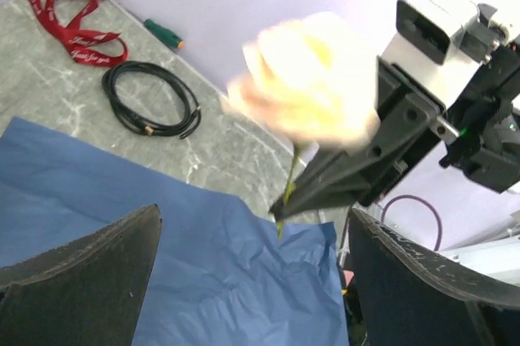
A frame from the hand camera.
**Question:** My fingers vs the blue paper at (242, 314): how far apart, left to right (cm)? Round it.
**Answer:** left 3 cm

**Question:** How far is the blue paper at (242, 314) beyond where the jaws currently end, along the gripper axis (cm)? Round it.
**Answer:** 9 cm

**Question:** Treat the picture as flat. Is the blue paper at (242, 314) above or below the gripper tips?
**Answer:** below

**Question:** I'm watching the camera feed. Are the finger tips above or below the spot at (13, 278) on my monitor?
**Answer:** above

